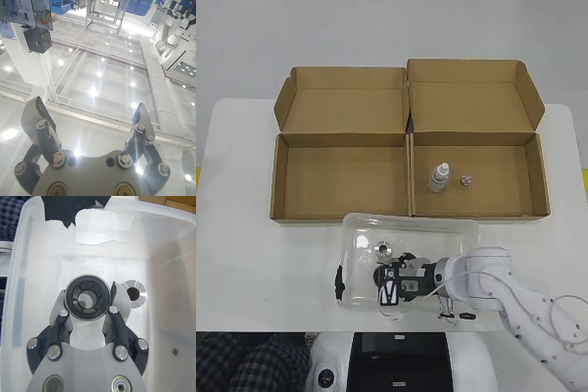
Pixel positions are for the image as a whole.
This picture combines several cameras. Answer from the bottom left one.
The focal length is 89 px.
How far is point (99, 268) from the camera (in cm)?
16.9
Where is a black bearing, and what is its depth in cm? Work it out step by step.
Location: (87, 279)
Edge pixels: (87, 274), (87, 321)
Span in pixels = 321 - 274 = 47 px
Real span ≈ 5.4 cm
Depth = focal length * real span / span in pixels = 89 * 5.4 / 47 = 10.2 cm
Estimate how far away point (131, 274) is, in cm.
16.8
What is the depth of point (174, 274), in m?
0.12
